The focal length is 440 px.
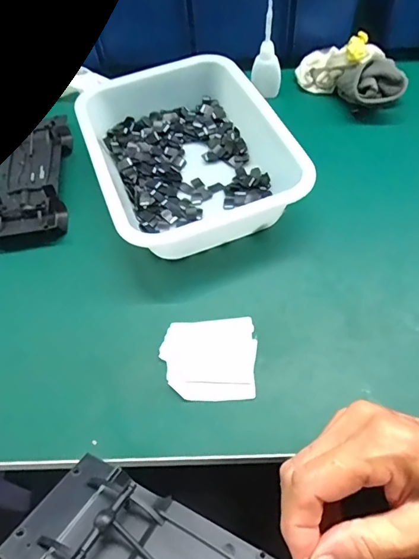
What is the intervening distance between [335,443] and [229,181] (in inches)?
12.41

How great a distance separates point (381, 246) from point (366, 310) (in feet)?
0.267

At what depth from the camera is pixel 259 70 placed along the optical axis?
53.1 cm

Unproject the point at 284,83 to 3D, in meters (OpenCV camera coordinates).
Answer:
(0.095, -0.247, 0.556)

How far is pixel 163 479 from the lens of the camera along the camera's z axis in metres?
0.333

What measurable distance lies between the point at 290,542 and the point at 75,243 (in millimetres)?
328

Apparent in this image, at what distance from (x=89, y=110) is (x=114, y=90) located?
4.4 cm

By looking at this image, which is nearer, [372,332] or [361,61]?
[372,332]

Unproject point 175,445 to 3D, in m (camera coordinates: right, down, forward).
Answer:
(-0.026, 0.125, 0.331)

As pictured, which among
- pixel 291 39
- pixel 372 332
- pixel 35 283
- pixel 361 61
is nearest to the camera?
pixel 372 332

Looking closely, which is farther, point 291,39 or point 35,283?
point 291,39

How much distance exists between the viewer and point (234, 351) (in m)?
0.368

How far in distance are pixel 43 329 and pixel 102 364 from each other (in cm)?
6.8

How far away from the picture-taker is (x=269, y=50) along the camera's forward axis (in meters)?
0.511

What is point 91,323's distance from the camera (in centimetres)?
39.5

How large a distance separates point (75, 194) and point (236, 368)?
265mm

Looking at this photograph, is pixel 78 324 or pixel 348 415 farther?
pixel 78 324

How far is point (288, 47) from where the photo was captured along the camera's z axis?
573 millimetres

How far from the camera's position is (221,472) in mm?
340

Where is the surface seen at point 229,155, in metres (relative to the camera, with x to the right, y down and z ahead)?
(0.022, -0.139, 0.491)

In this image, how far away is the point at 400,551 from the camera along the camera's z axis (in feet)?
0.710

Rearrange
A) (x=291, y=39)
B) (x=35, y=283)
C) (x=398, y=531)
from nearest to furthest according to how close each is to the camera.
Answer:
(x=398, y=531)
(x=35, y=283)
(x=291, y=39)

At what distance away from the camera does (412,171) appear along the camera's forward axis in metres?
0.482
